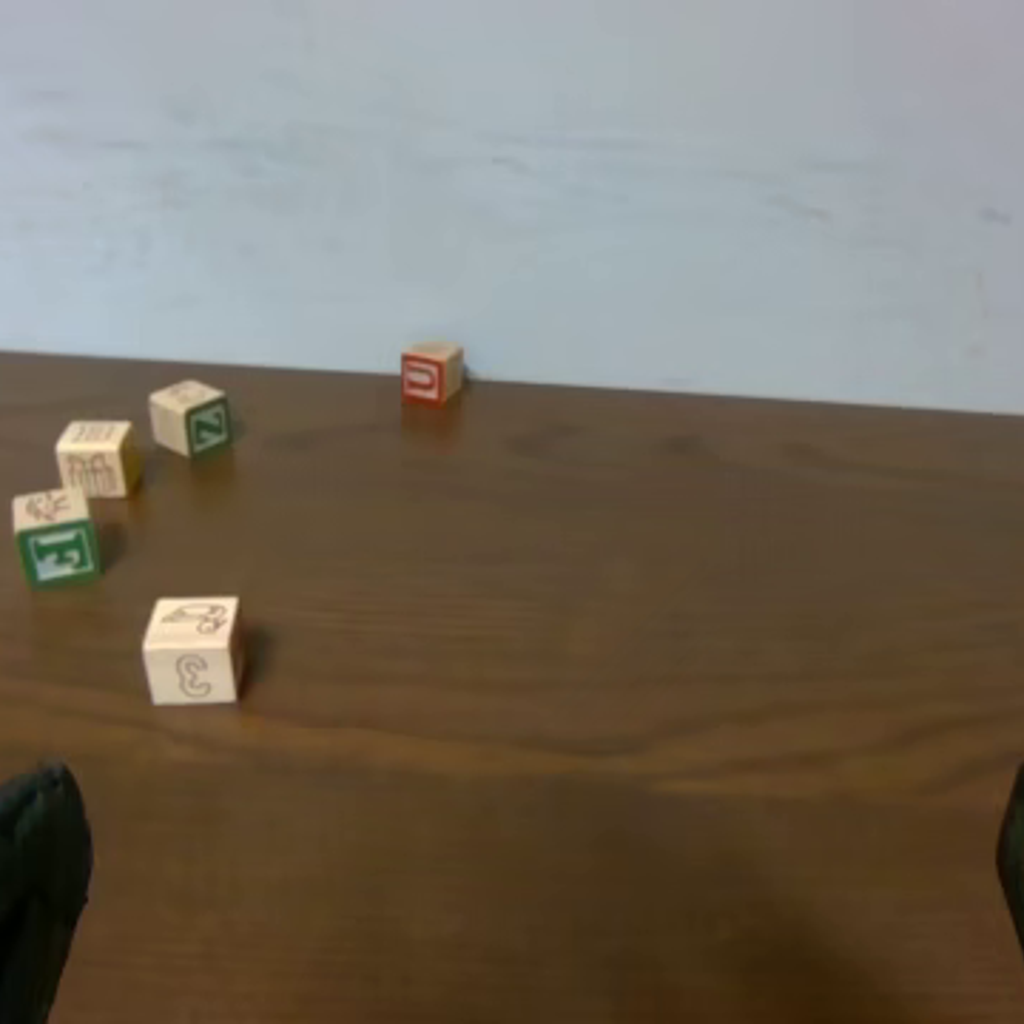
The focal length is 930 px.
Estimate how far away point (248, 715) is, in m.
0.34
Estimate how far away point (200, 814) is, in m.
0.30
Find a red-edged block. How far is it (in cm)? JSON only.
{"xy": [433, 359], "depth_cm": 56.0}
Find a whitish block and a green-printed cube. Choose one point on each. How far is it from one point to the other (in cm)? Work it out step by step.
Whitish block: at (192, 630), depth ≈ 33.4 cm
Green-printed cube: at (55, 527), depth ≈ 38.7 cm
Gap in the image plane ≈ 8.5 cm
Depth gap = 38.7 - 33.4 = 5.3 cm
Distance = sqrt(gap in the image plane^2 + depth gap^2) = sqrt(8.5^2 + 5.3^2) = 10.0 cm
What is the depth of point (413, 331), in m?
0.60
